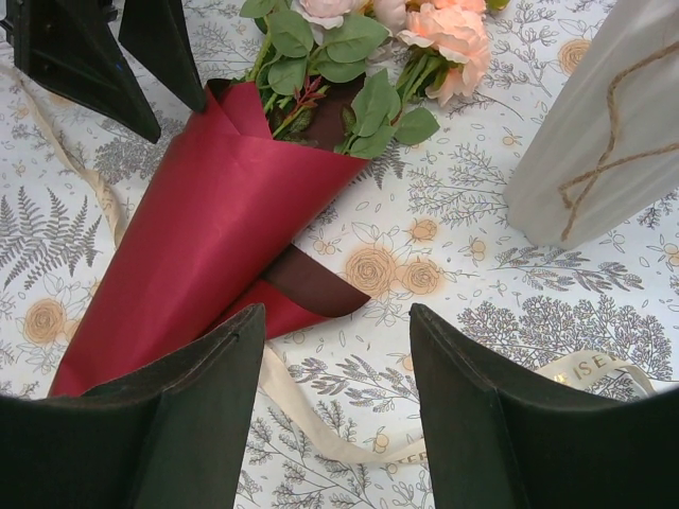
Where should a robot be, left or right of the white vase, to push it away from the side edge of the picture it's nearest?
a. left
b. right

b.

From the camera's view, does the white vase add to the count of things on the gripper's left side?
a. no
b. yes

a.

